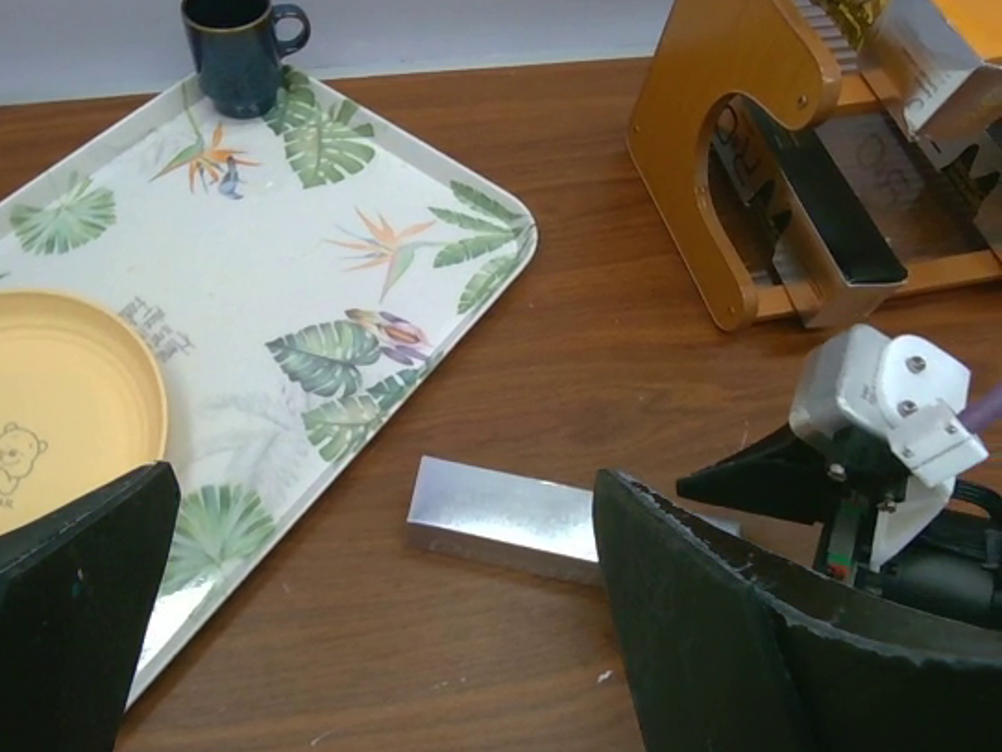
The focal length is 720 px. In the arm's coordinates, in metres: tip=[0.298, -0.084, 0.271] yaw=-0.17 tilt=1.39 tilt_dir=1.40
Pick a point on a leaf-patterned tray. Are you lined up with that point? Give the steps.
Leaf-patterned tray: pixel (302, 257)
Spot straight below the gripper: (391, 672)
Offset right in the image ≈ -0.066 m
Offset up in the image ≈ 0.260 m
Image right, in the arm's axes = (cos(yaw), sin(yaw)) = (cos(-0.17), sin(-0.17)) = (0.986, -0.169)
Image up, in the arm's axes = (-sin(yaw), cos(yaw)) = (0.169, 0.986)
Move = offset right × image right + offset up × image up = -0.066 × (0.986, -0.169) + 0.260 × (0.169, 0.986) = (-0.021, 0.268) m
Goal = tip + move = (0.298, -0.084) + (-0.021, 0.268) = (0.277, 0.184) m
Length of the move = √((-0.021)² + 0.268²) = 0.269 m
Lined up (within 0.02 m)? 0.269 ≥ 0.02, so no
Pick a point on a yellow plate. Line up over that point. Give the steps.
Yellow plate: pixel (6, 403)
Spot straight below the gripper: (391, 672)
Offset right in the image ≈ -0.228 m
Offset up in the image ≈ 0.142 m
Image right, in the arm's axes = (cos(yaw), sin(yaw)) = (cos(-0.17), sin(-0.17)) = (0.986, -0.169)
Image up, in the arm's axes = (-sin(yaw), cos(yaw)) = (0.169, 0.986)
Move = offset right × image right + offset up × image up = -0.228 × (0.986, -0.169) + 0.142 × (0.169, 0.986) = (-0.201, 0.179) m
Goal = tip + move = (0.298, -0.084) + (-0.201, 0.179) = (0.097, 0.095) m
Length of the move = √((-0.201)² + 0.179²) = 0.269 m
Lined up already (within 0.02 m)? 0.269 ≥ 0.02, so no
